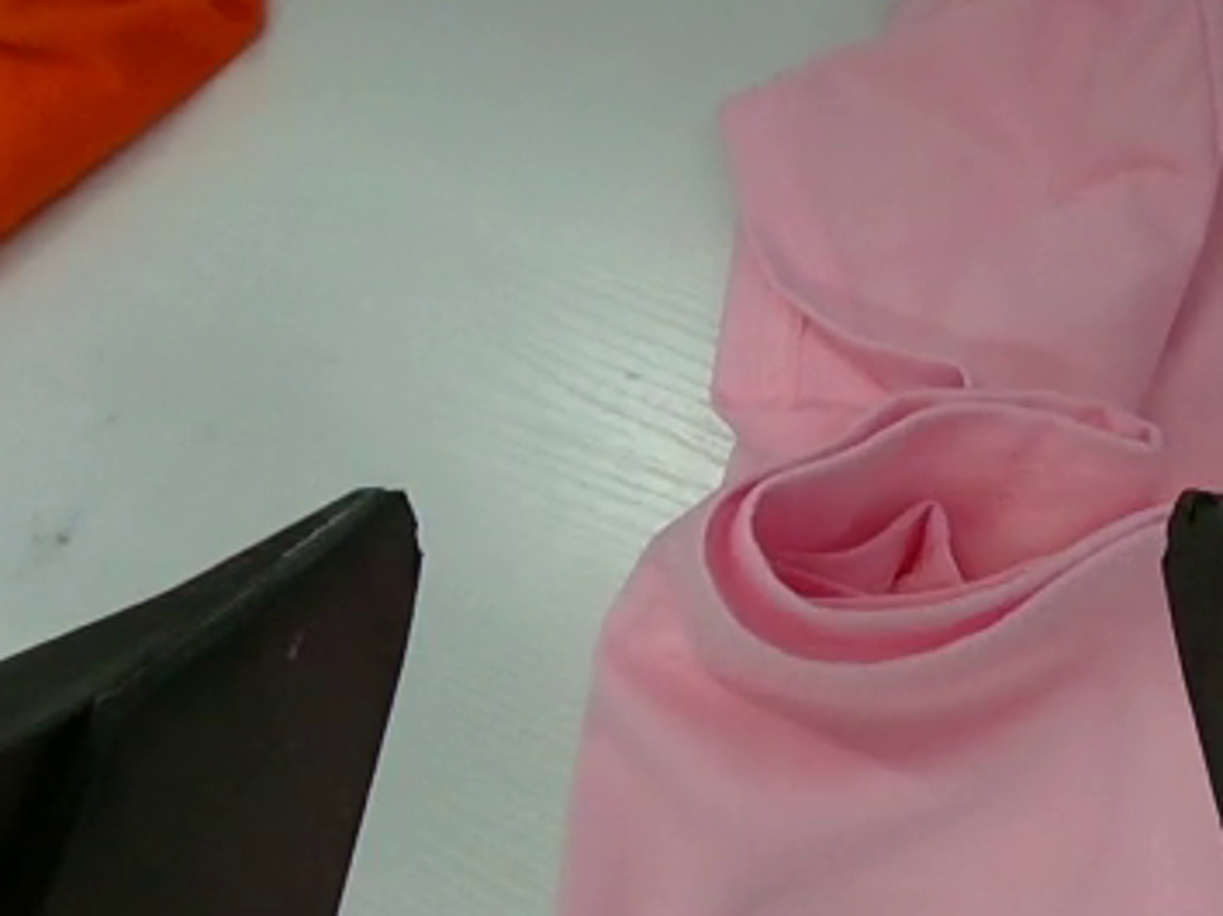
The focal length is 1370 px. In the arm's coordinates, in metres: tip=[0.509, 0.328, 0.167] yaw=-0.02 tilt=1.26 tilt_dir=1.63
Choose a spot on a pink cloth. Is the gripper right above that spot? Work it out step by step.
Pink cloth: pixel (1176, 195)
Spot straight below the gripper: (913, 658)
Error right in the image ≈ 0.056 m
Error up in the image ≈ 0.106 m
Image right, in the arm's axes = (cos(yaw), sin(yaw)) = (cos(-0.02), sin(-0.02)) = (1.000, -0.020)
Image up, in the arm's axes = (-sin(yaw), cos(yaw)) = (0.020, 1.000)
Move = error right · image right + error up · image up = 0.056 · (1.000, -0.020) + 0.106 · (0.020, 1.000) = (0.058, 0.105) m
New position = tip + move = (0.509, 0.328) + (0.058, 0.105) = (0.567, 0.433) m
Length of the move = √(0.058² + 0.105²) = 0.120 m
Lined up (within 0.02 m)? 0.120 ≥ 0.02, so no
